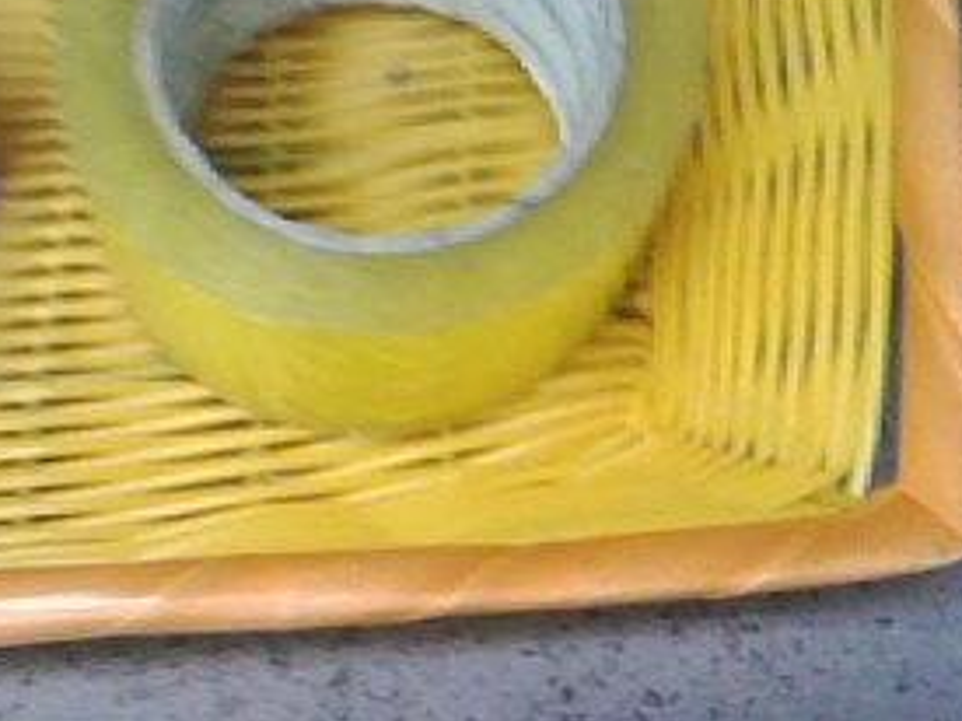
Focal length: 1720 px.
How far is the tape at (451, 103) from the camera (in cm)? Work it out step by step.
True span ~ 10.6 cm
Opposite edges: (64, 103), (697, 103)
Span in the image = 697 - 64 = 633 px
Depth = focal length * true span / span in the image = 1720 * 10.6 / 633 = 28.8 cm
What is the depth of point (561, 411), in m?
0.326
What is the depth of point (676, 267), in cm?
32.4
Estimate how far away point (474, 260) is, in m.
0.281
